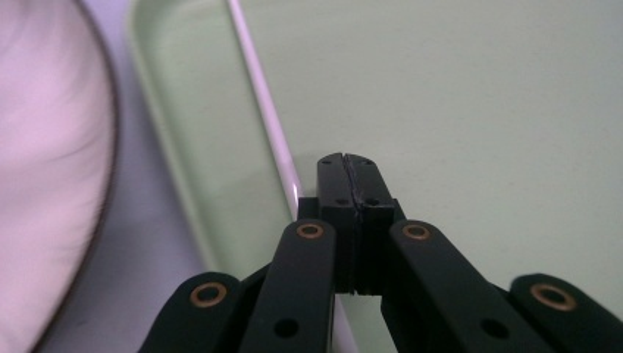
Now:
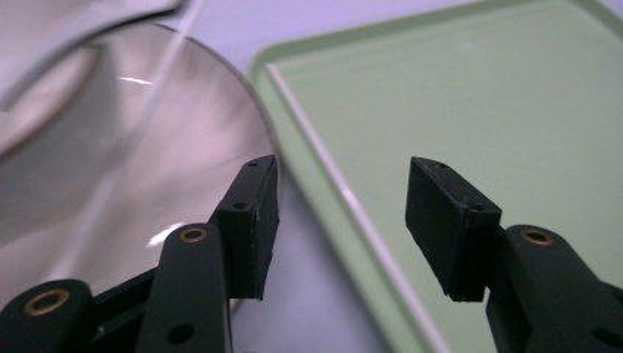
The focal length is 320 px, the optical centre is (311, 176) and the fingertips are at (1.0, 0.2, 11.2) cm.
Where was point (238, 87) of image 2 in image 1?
[83, 29]
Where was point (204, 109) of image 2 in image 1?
[48, 69]
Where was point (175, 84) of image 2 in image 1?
[8, 24]
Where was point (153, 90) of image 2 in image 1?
out of view
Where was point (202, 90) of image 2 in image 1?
[43, 35]
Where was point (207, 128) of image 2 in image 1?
[50, 101]
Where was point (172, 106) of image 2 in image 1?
[4, 60]
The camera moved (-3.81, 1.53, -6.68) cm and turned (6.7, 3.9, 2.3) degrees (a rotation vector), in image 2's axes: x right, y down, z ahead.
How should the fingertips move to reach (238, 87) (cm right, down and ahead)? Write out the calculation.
Same point in image 1: (83, 29)
Lens distortion: small
Corrected for the turn = (83, 29) rotated by (-6.7, -3.9, -2.3) degrees = (55, 75)
Parallax in x = 55 - 238 = -183 px
Pixels from centre = 55 - 311 = -256 px
Depth = (focal length × move right - pixels from centre × move ahead) / parallax = (320 × (-3.81) - (-256) × (-6.68)) / (-183) = (-1219.2 - 1710.08) / (-183) = -2929.28 / (-183) = 16.0 cm
Right of the camera = (x - centre x) × depth / focal length = (238 - 311) × 16.0 / 320 = -3.6 cm
Down from the camera = (y - centre y) × depth / focal length = (87 - 176) × 16.0 / 320 = -4.5 cm
From the fingertips = (right, down, depth) - fingertips = (-3.6, -4.5, 16.0) - (1.0, 0.2, 11.2) = (-4.6, -4.7, 4.8) cm
Would the fingertips close on that exact spot? no
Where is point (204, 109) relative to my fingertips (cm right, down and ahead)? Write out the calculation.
Same point in image 1: (48, 69)
Lens distortion: small
Corrected for the turn = (48, 69) rotated by (-6.7, -3.9, -2.3) degrees = (15, 115)
Parallax in x = 15 - 204 = -189 px
Pixels from centre = 15 - 311 = -296 px
Depth = (focal length × move right - pixels from centre × move ahead) / parallax = (320 × (-3.81) - (-296) × (-6.68)) / (-189) = (-1219.2 - 1977.28) / (-189) = -3196.48 / (-189) = 16.9 cm
Right of the camera = (x - centre x) × depth / focal length = (204 - 311) × 16.9 / 320 = -5.7 cm
Down from the camera = (y - centre y) × depth / focal length = (109 - 176) × 16.9 / 320 = -3.5 cm
From the fingertips = (right, down, depth) - fingertips = (-5.7, -3.5, 16.9) - (1.0, 0.2, 11.2) = (-6.7, -3.7, 5.7) cm
Would the fingertips close on that exact spot? no
